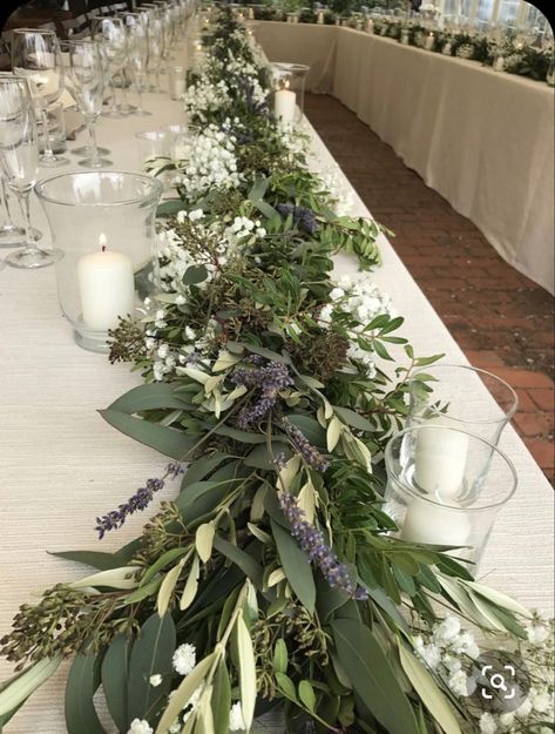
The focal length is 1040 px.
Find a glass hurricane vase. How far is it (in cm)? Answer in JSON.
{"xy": [101, 247], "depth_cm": 110.4}
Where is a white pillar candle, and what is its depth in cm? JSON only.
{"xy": [105, 287], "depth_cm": 107.9}
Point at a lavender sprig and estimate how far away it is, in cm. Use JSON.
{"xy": [318, 549], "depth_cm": 71.9}
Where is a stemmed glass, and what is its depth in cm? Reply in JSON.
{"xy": [40, 76], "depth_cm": 153.1}
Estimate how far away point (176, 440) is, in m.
0.895
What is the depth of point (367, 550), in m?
0.755
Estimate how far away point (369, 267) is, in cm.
135.1
